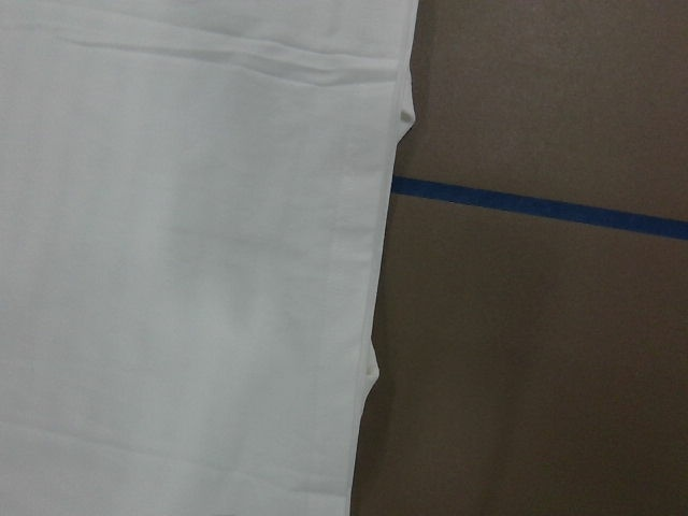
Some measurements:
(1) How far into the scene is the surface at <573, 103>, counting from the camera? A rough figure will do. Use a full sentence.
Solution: Measured from the camera, the surface at <573, 103> is 28 centimetres away.
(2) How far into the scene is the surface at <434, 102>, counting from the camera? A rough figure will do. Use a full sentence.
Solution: Measured from the camera, the surface at <434, 102> is 29 centimetres away.
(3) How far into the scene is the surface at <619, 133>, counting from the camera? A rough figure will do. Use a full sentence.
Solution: Measured from the camera, the surface at <619, 133> is 28 centimetres away.
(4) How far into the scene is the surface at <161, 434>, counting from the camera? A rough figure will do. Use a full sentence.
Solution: Measured from the camera, the surface at <161, 434> is 28 centimetres away.
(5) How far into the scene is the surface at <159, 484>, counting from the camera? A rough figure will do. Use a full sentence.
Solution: Measured from the camera, the surface at <159, 484> is 28 centimetres away.
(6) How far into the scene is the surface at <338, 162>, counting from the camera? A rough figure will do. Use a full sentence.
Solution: Measured from the camera, the surface at <338, 162> is 28 centimetres away.
